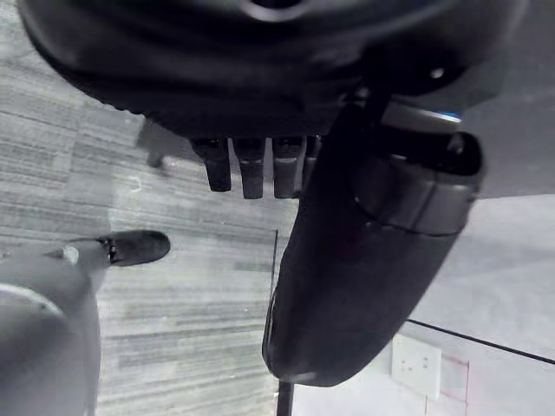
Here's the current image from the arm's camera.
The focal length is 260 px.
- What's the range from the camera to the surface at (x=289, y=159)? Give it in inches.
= 5.5
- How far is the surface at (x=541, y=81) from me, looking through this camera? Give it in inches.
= 6.5
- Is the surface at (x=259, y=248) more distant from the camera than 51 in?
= No
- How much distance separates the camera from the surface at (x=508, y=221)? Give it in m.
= 0.412
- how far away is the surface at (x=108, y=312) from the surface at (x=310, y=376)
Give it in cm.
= 62.1
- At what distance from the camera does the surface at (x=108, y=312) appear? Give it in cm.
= 53.9
